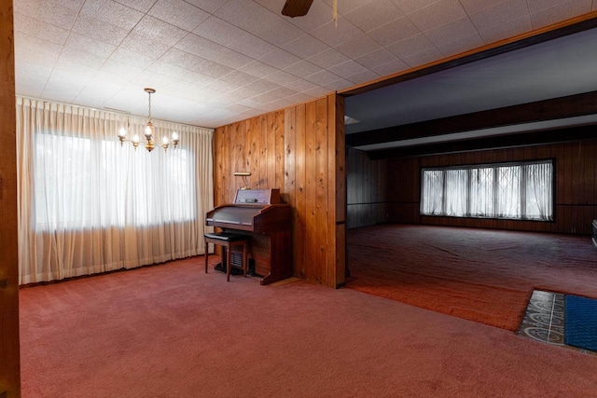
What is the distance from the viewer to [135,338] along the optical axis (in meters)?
2.41

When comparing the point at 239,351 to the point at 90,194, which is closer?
the point at 239,351

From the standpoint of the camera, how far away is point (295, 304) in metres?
3.13

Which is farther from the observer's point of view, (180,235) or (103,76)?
(180,235)

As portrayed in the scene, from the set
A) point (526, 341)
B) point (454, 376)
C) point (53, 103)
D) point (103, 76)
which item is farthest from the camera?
point (53, 103)

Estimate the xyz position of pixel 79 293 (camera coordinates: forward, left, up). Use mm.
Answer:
(3525, 2596, -1118)

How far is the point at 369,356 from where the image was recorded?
2.12 meters

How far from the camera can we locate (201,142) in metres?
5.43

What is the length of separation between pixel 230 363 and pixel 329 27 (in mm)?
2498

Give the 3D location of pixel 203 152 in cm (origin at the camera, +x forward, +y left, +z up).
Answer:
(546, 174, 86)

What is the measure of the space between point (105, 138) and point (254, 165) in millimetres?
2197

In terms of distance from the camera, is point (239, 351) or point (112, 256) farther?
point (112, 256)

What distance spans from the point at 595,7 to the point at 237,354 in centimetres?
338

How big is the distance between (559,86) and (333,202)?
11.5 feet

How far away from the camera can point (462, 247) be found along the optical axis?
20.3 ft

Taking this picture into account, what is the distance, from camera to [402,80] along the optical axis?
3.11 meters

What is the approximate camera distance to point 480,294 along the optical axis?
11.1 feet

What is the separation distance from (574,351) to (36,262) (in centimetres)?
562

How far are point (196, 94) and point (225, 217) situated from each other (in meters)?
1.71

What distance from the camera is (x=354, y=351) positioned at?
2.18m

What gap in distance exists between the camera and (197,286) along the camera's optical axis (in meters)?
3.75

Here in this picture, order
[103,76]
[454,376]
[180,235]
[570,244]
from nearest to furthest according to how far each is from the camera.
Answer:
[454,376]
[103,76]
[180,235]
[570,244]

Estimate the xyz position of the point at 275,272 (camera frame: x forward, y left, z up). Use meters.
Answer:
(3.95, 0.30, -0.98)
